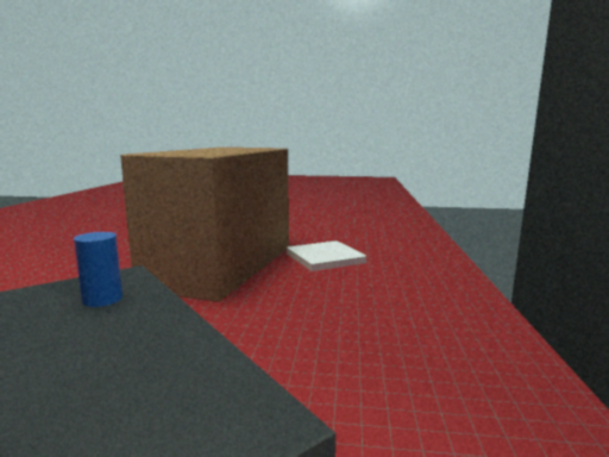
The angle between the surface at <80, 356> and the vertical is 90 degrees.
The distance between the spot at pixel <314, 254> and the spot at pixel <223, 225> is 10.7 cm.
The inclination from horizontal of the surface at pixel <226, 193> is 90 degrees.
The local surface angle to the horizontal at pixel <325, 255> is 1 degree.
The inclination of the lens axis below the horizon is 14 degrees.
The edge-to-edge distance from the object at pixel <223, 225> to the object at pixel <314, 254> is 0.4 cm.
